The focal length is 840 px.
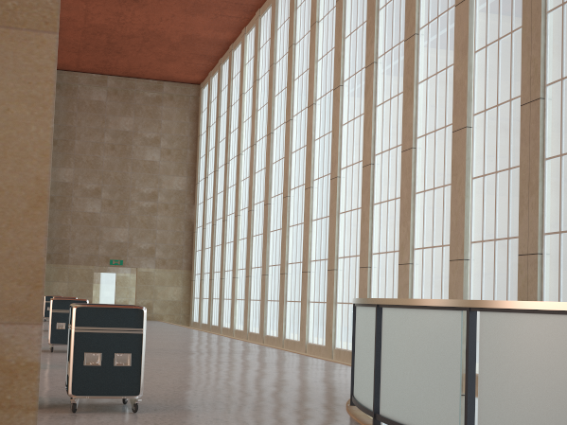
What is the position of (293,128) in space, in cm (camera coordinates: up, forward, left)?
(381, 3818, -47)

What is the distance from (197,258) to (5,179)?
53.9 m

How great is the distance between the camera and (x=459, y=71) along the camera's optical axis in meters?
22.8

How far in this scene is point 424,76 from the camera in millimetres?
25269

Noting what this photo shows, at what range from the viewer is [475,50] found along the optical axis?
22323 mm

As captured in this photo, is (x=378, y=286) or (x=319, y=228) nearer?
(x=378, y=286)

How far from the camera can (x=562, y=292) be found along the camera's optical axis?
17896mm

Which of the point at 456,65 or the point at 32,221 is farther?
the point at 456,65

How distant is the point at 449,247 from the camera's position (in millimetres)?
22990

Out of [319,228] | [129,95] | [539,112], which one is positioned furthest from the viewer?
[129,95]

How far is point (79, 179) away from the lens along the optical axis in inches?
2316

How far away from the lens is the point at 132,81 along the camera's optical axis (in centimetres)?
6027

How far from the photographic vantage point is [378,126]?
2852 cm

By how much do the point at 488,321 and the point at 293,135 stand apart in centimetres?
2961

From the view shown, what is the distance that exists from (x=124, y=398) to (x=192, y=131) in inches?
1954

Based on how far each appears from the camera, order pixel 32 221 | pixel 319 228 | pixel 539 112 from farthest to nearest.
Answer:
pixel 319 228 → pixel 539 112 → pixel 32 221

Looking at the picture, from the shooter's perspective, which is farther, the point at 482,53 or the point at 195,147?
the point at 195,147

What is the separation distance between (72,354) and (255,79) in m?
34.9

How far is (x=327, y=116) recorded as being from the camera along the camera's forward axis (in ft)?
110

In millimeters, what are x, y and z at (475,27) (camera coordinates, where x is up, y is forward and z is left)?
(4865, 22393, -5069)

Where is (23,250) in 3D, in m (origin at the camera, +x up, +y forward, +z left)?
(-0.26, 5.79, 1.81)

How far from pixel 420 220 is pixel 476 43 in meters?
5.41

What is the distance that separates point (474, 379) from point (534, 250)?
10.3m
